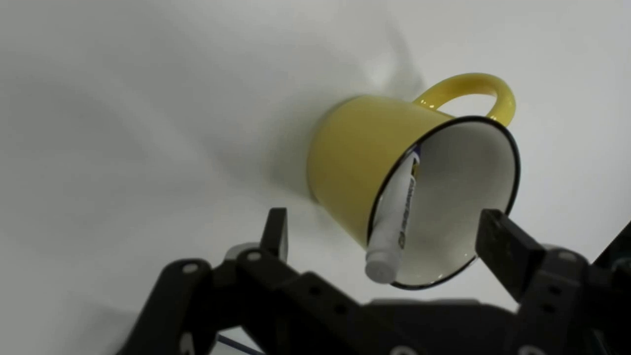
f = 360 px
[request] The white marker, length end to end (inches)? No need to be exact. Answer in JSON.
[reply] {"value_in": 2}
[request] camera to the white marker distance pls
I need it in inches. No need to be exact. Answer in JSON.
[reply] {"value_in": 6}
